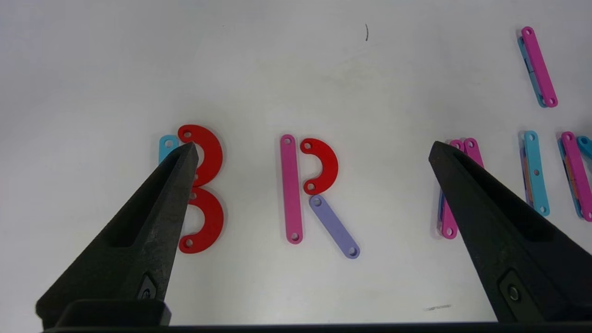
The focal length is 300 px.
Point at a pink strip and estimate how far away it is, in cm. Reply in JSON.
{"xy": [292, 212], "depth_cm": 34.6}
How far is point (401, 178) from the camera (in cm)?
38.2
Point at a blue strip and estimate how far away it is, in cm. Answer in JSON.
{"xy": [531, 138], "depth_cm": 41.9}
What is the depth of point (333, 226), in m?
0.353
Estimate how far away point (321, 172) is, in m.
0.366
